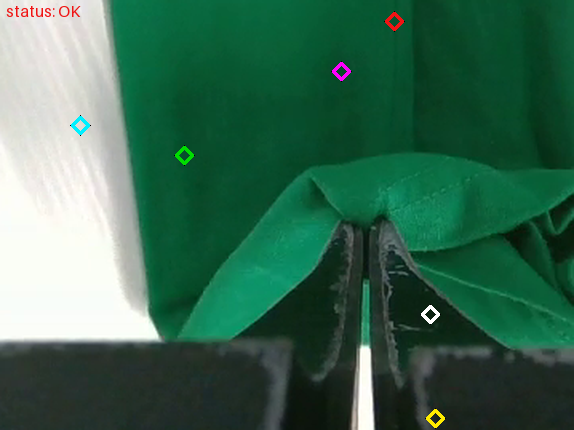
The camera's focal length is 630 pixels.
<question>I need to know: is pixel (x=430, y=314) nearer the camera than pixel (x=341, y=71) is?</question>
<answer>yes</answer>
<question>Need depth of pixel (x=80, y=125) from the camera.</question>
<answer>214 mm</answer>
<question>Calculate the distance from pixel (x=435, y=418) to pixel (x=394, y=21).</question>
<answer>207 mm</answer>
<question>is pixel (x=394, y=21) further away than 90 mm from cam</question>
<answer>yes</answer>
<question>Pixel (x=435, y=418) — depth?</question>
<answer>33 mm</answer>
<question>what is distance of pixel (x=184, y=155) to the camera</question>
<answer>218 mm</answer>
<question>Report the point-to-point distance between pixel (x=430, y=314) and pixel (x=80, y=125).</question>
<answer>159 mm</answer>
